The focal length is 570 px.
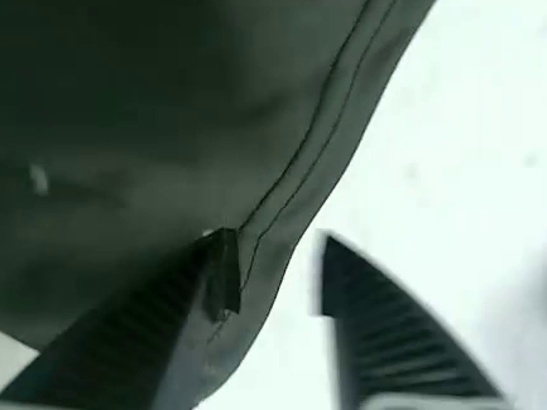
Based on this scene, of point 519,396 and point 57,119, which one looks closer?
point 57,119

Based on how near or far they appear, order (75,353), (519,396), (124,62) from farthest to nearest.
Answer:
1. (519,396)
2. (124,62)
3. (75,353)

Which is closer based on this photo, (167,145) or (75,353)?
(75,353)

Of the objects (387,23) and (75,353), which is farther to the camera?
(387,23)

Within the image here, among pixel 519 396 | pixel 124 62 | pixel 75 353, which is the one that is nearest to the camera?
pixel 75 353

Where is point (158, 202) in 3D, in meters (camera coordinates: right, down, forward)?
(-0.033, -0.001, 0.164)

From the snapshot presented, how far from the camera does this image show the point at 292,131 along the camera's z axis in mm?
167

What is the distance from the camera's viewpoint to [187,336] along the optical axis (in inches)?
4.04

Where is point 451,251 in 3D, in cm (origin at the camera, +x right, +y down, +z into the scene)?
(5.5, 1.4, 17.9)

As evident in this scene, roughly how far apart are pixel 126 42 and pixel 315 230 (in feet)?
0.255

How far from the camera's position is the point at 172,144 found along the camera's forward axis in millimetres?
161

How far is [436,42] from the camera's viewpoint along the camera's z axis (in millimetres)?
165

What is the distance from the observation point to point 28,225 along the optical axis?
6.45 inches

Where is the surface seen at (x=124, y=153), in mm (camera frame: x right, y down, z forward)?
(-42, -15, 160)

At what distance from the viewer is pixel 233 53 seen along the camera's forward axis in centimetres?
15.8

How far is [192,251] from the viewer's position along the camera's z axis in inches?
4.82

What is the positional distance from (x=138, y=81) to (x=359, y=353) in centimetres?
10.0

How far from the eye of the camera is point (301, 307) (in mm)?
180

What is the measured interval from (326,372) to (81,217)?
0.090 meters

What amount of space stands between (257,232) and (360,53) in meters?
0.062

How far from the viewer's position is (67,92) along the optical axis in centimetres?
15.6

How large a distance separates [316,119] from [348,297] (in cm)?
7.2

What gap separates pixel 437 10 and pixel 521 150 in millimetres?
50
